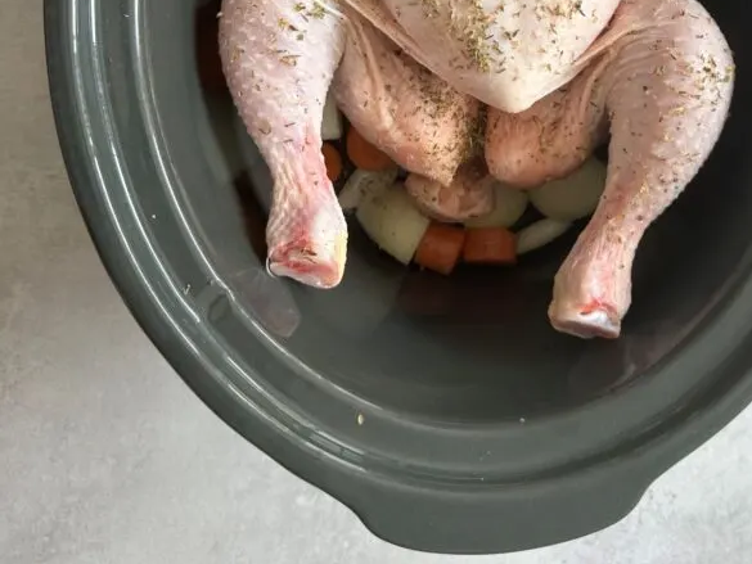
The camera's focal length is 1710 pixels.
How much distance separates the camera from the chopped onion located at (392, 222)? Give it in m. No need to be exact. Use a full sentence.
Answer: In camera coordinates, the chopped onion located at (392, 222) has a depth of 0.61m.
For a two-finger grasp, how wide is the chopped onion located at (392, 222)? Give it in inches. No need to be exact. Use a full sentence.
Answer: The physical width of the chopped onion located at (392, 222) comes out to 1in.
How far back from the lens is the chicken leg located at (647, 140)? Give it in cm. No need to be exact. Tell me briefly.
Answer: The chicken leg located at (647, 140) sits 55cm from the camera.
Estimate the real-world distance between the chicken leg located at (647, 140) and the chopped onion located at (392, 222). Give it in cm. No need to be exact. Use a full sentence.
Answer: The Euclidean distance from the chicken leg located at (647, 140) to the chopped onion located at (392, 222) measures 11cm.
